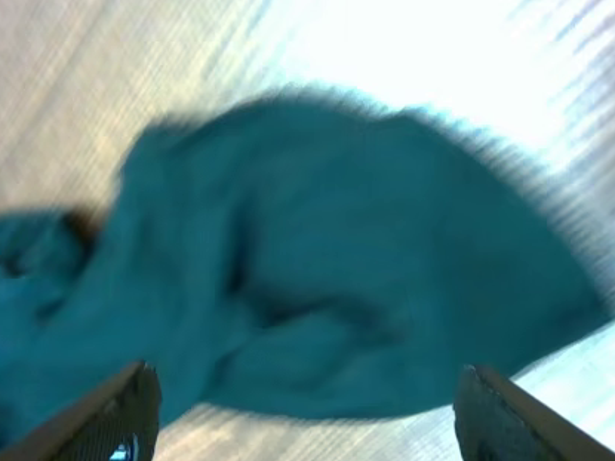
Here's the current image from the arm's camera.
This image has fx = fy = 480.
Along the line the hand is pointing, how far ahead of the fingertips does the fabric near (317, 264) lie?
~6.8 in

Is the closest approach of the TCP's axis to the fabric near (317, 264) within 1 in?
no

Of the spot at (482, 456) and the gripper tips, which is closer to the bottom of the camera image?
the spot at (482, 456)

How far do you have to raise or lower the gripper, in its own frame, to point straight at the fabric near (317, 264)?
down: 2.9 in

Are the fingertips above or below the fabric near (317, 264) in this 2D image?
below

